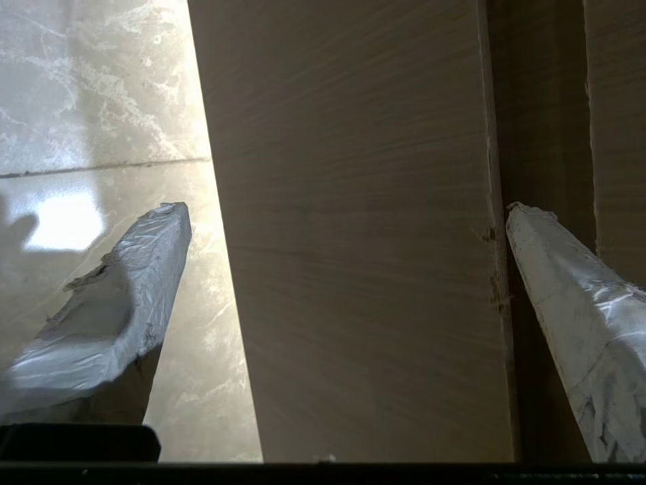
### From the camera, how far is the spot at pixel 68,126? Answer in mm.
It's about 431 millimeters away.

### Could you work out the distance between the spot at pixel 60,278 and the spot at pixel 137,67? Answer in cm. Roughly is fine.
approx 23 centimeters

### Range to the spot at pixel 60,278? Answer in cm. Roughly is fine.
The camera is 44 centimeters from the spot at pixel 60,278.

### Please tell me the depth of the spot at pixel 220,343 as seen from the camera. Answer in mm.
The camera is 530 millimeters from the spot at pixel 220,343.

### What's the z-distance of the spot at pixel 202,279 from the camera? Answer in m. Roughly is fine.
The spot at pixel 202,279 sits about 0.52 meters away.

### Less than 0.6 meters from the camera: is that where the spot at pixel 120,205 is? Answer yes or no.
Yes.

